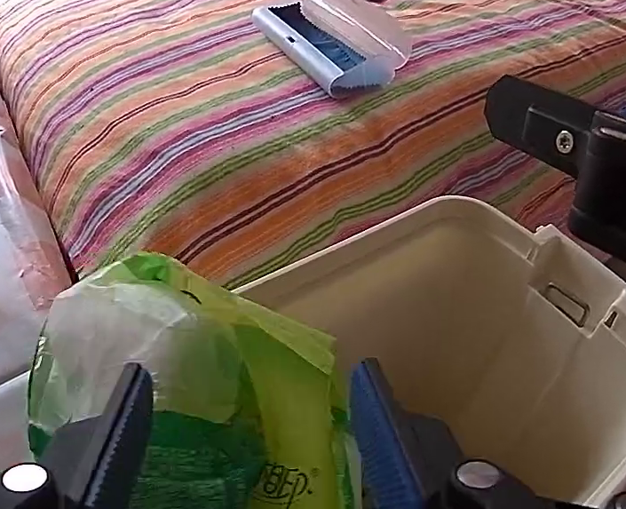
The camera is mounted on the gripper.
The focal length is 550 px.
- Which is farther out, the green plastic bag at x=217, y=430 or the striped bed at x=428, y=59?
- the striped bed
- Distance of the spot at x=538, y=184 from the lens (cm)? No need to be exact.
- 48 centimeters
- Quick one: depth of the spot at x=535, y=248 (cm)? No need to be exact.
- 26 centimeters
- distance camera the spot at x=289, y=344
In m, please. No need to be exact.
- 0.13 meters
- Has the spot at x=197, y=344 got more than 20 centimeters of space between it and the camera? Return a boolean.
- false
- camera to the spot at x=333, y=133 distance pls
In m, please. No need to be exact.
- 0.35 meters
